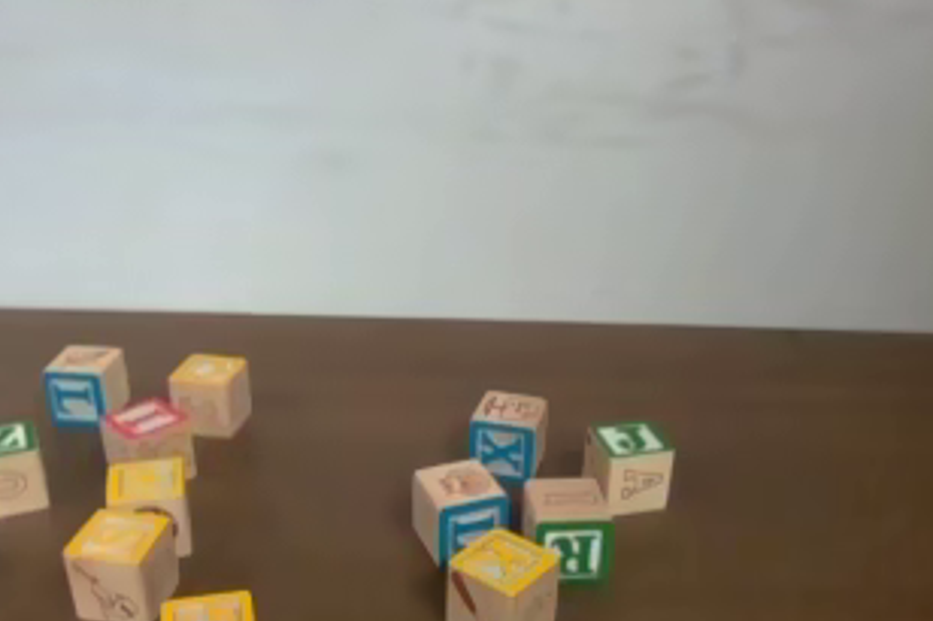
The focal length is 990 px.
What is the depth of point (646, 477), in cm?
44.4
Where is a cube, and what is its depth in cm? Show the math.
Location: (119, 555)
Edges: (68, 567), (177, 567)
Apparent size = 177 - 68 = 109 px
True size ≈ 4.0 cm
Depth = focal length × true size / apparent size = 990 × 4.0 / 109 = 36.3 cm
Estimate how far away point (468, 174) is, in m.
0.60
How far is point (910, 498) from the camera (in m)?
0.46
